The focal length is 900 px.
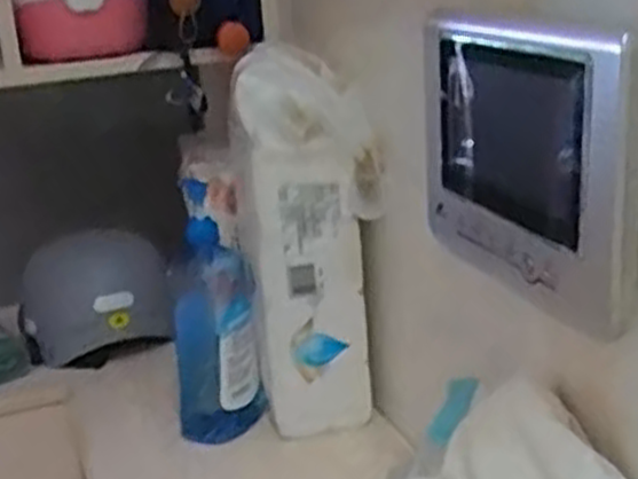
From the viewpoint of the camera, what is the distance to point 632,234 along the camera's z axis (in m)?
0.519

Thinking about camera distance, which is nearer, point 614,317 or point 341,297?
point 614,317

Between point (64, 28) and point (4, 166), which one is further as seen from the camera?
point (4, 166)

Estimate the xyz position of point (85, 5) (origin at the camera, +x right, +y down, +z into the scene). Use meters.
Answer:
(-0.271, -0.272, 1.048)

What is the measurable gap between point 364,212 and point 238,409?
27.4 cm

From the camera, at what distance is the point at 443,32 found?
64.8 centimetres

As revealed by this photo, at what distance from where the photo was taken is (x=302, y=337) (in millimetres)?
951

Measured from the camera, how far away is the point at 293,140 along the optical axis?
2.913 feet

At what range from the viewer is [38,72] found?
3.571 feet

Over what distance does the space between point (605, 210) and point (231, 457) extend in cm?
59.6

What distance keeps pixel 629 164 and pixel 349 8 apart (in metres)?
0.514

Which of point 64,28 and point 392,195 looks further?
point 64,28

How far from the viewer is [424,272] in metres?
0.947

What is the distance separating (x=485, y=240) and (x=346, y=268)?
29.8 cm

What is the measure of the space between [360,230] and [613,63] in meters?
0.451

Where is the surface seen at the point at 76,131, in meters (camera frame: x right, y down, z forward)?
(-0.387, -0.173, 1.439)

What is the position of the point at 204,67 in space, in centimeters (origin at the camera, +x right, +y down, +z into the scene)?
(-14.0, -21.1, 110.7)

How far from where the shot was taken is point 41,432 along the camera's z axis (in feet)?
3.827

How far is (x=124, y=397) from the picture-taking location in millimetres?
1142

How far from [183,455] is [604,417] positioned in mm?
532

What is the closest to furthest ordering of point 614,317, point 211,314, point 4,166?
point 614,317, point 211,314, point 4,166

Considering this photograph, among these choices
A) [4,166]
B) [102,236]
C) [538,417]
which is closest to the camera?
[538,417]

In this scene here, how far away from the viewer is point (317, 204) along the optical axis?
2.998 feet
